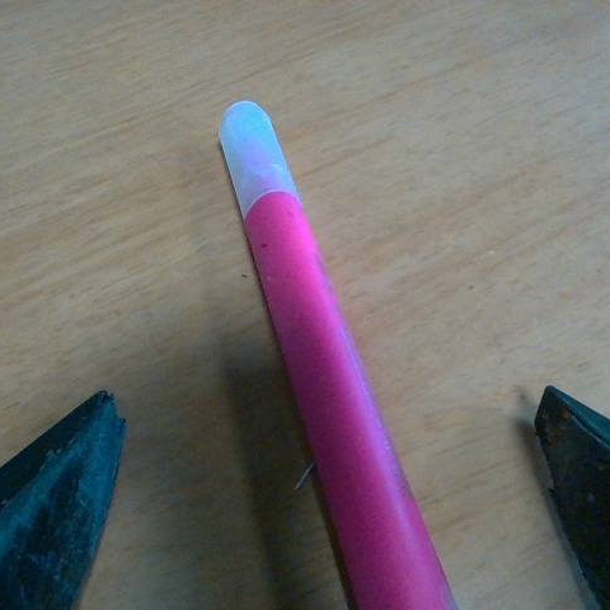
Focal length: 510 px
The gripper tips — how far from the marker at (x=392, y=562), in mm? 32 mm
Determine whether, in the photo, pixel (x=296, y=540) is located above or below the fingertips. below
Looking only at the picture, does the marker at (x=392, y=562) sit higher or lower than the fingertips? lower
